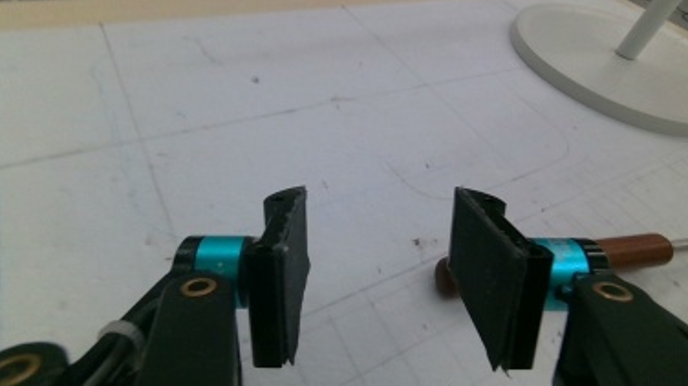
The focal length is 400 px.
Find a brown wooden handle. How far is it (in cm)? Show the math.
Location: (634, 251)
Edges: (633, 237), (636, 268)
Apparent size = sqrt((636 - 633)^2 + (268 - 237)^2) = 31 px
Real size: about 1.5 cm
Depth = focal length * real size / apparent size = 400 * 1.5 / 31 = 19.4 cm
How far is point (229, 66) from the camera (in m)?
0.27
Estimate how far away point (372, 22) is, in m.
0.35
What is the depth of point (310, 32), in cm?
32.4
